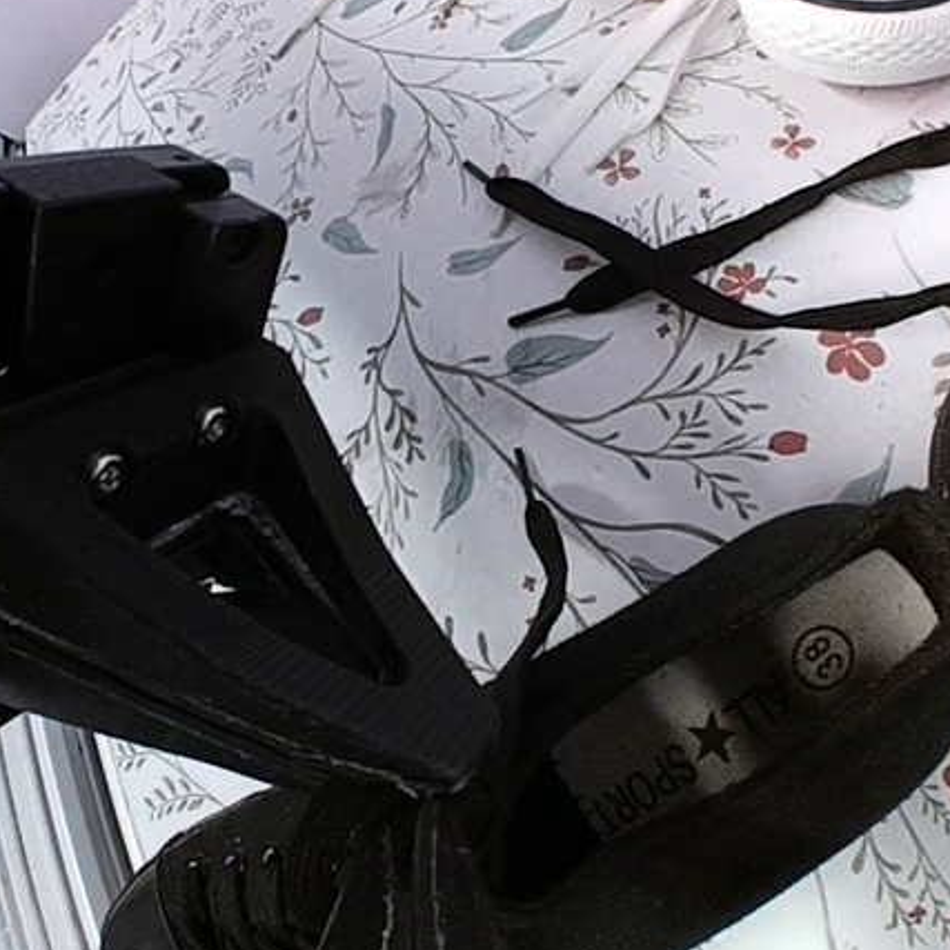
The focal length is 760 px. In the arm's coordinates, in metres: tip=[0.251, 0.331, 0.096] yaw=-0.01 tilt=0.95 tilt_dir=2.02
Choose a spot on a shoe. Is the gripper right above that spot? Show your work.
Shoe: at (842, 7)
Spot straight below the gripper: (589, 802)
Error right in the image: about 0.101 m
Error up in the image: about 0.169 m
Image right, in the arm's axes = (cos(yaw), sin(yaw)) = (cos(-0.01), sin(-0.01)) = (1.000, -0.010)
Image up, in the arm's axes = (-sin(yaw), cos(yaw)) = (0.010, 1.000)
Move = error right * image right + error up * image up = 0.101 * (1.000, -0.010) + 0.169 * (0.010, 1.000) = (0.103, 0.168) m
Target = tip + move = (0.251, 0.331) + (0.103, 0.168) = (0.354, 0.499) m
Distance to move = sqrt(0.103^2 + 0.168^2) = 0.197 m
Lined up (within 0.02 m)? 0.197 >= 0.02, so no
